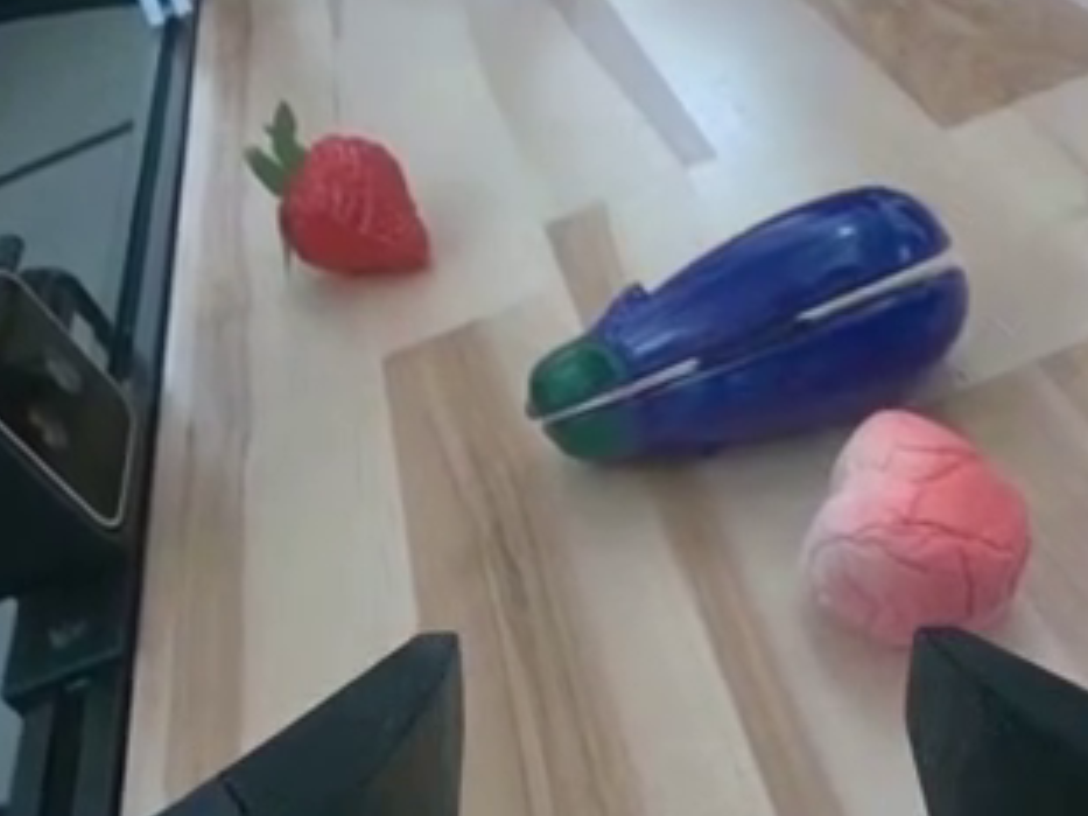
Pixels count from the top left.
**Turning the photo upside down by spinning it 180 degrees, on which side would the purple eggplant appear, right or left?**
Left.

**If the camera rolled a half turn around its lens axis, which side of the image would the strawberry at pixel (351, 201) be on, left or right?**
Right.

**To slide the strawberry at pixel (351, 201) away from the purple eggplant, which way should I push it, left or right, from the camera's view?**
Left.

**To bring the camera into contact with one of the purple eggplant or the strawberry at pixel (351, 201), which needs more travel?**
The strawberry.

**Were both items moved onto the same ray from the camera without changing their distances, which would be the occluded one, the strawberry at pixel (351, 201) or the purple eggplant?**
The strawberry.

